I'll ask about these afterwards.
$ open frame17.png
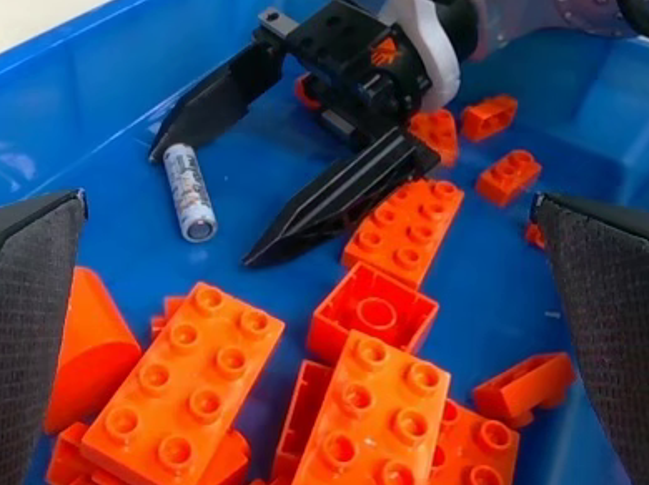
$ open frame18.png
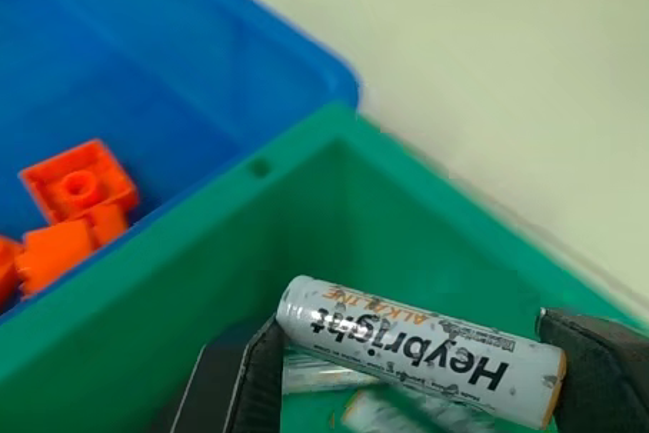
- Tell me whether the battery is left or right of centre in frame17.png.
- left
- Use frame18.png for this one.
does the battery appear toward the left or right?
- right
